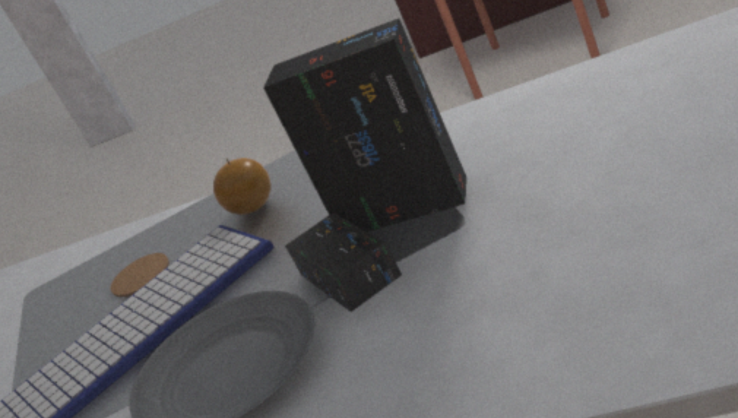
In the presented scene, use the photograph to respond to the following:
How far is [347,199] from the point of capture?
1113 mm

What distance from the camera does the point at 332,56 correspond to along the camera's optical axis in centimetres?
103.3

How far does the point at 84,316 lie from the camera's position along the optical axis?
125.8cm

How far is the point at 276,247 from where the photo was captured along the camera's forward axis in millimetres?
1197

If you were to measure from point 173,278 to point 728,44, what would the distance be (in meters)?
0.744

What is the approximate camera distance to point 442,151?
1063mm

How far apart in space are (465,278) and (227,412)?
0.281 m

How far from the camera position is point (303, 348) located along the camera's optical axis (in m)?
0.951

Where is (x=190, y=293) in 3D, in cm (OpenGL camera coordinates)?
(-22.2, -10.5, -115.3)

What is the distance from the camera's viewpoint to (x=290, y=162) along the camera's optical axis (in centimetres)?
140.0

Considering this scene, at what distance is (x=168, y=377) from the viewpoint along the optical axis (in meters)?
1.028

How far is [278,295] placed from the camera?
1.053 m

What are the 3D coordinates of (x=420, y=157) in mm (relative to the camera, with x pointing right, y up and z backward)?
(58, 59, -1071)

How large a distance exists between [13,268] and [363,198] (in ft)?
2.344

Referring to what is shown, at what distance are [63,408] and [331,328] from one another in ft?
1.090

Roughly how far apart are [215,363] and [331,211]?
232 millimetres

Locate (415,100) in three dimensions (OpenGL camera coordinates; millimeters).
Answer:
(51, 119, -1032)

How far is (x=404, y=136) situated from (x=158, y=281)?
395 mm
